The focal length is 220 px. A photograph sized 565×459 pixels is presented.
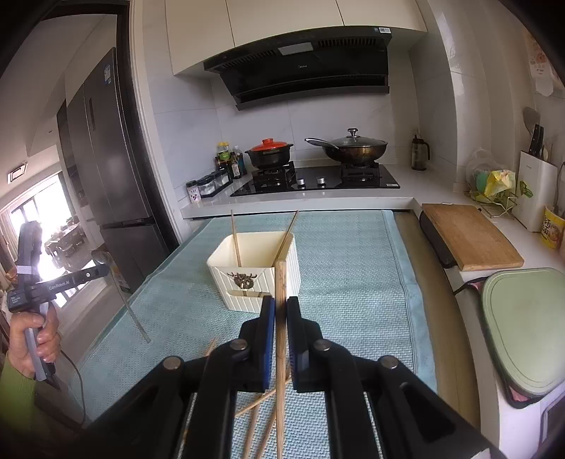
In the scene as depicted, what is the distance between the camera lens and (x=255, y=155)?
101.2cm

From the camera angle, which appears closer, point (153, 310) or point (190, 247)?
point (153, 310)

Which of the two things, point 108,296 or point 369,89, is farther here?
point 108,296

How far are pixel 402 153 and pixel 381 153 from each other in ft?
1.261

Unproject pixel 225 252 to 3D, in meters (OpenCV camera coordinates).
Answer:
(-0.118, 0.018, 0.471)

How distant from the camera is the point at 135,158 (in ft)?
2.737

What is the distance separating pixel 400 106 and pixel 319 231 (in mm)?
973

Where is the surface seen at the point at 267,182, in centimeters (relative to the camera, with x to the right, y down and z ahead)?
(-6.0, -30.9, 105.7)

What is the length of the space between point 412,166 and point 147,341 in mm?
1371

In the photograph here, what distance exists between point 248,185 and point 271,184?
134 millimetres

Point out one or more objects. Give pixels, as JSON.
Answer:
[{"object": "wooden chopstick", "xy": [280, 282]}]

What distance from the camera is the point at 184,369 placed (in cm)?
6.0

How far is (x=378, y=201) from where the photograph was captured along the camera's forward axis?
0.717 m

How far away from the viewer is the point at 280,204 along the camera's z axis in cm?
83.9

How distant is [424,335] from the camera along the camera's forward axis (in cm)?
30.7

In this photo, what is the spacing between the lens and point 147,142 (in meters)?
0.764

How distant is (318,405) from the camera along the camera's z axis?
0.256 metres

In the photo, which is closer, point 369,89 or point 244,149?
point 369,89
